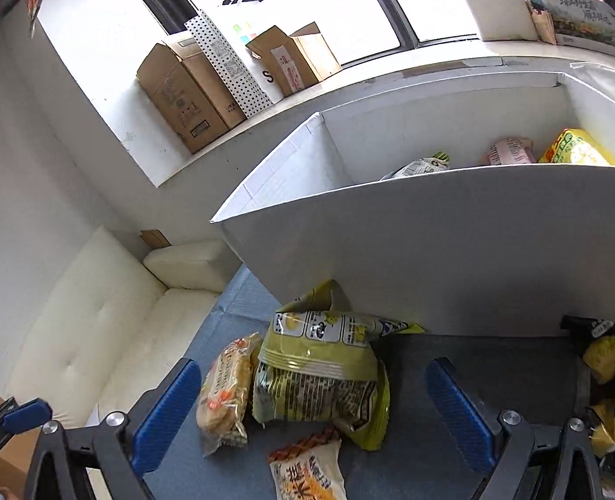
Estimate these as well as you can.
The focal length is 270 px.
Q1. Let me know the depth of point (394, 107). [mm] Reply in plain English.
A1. Relative to the camera, point (394, 107) sits at a depth of 250 mm.

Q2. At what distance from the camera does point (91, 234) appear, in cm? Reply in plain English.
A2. The camera is separated from point (91, 234) by 94.8 cm.

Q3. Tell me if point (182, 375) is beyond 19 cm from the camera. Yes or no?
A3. no

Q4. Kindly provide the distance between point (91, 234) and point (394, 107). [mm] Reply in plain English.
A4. distance from point (91, 234) to point (394, 107) is roughly 1278 mm

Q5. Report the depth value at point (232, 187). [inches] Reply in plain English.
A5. Point (232, 187) is at a depth of 24.3 in.

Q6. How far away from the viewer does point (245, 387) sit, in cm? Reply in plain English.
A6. The camera sees point (245, 387) at a depth of 16.6 cm.

